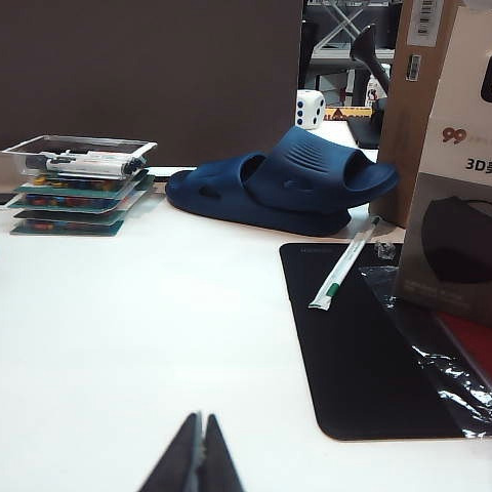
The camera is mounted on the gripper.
Q: how far the mask box at 484,253 from gripper fingers
In cm, please. Round it.
A: 35
